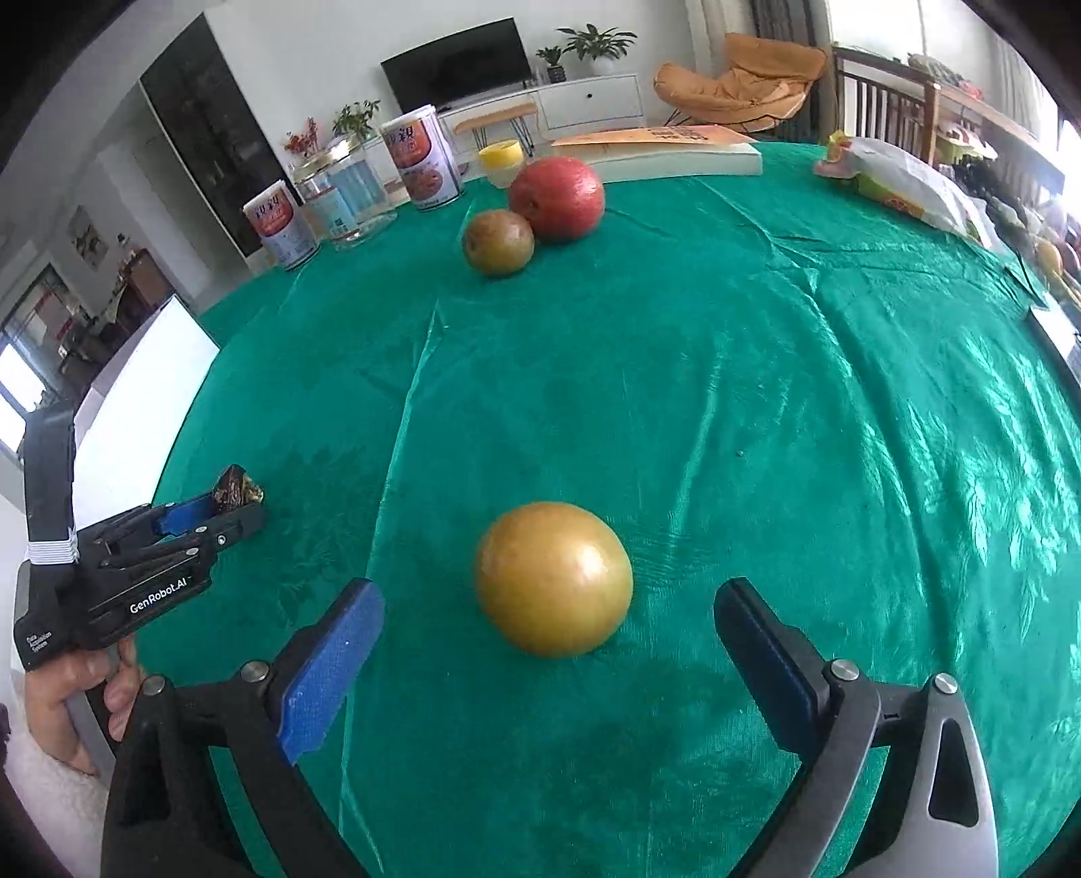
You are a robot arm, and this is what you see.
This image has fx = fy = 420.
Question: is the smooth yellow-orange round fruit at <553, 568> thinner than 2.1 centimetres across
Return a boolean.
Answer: false

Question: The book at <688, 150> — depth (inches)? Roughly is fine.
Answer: It's 11 inches away.

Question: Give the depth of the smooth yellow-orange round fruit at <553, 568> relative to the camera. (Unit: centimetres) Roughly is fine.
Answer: About 10 centimetres.

